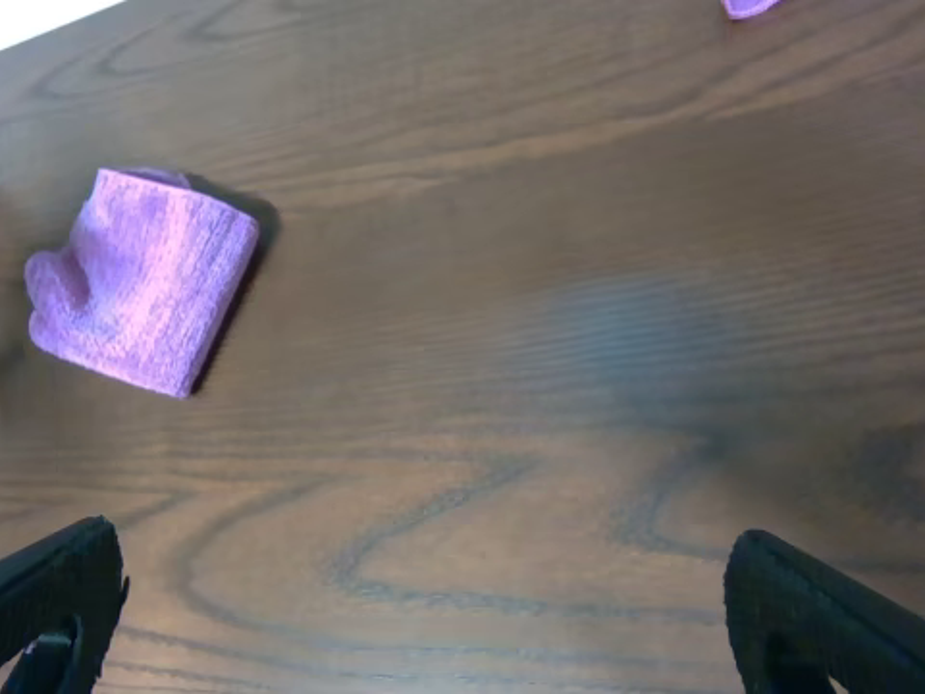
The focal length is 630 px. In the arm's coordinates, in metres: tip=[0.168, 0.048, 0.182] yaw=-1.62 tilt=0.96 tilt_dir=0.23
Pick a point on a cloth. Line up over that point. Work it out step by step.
Cloth: at (130, 290)
Spot straight below the gripper: (587, 632)
Offset right in the image ≈ -0.264 m
Offset up in the image ≈ 0.202 m
Image right, in the arm's axes = (cos(yaw), sin(yaw)) = (cos(-1.62), sin(-1.62)) = (-0.049, -0.999)
Image up, in the arm's axes = (-sin(yaw), cos(yaw)) = (0.999, -0.049)
Move = offset right * image right + offset up * image up = -0.264 * (-0.049, -0.999) + 0.202 * (0.999, -0.049) = (0.215, 0.254) m
Goal = tip + move = (0.168, 0.048) + (0.215, 0.254) = (0.383, 0.302) m
Length of the move = sqrt(0.215^2 + 0.254^2) = 0.333 m
Lined up already (within 0.02 m)? 0.333 >= 0.02, so no
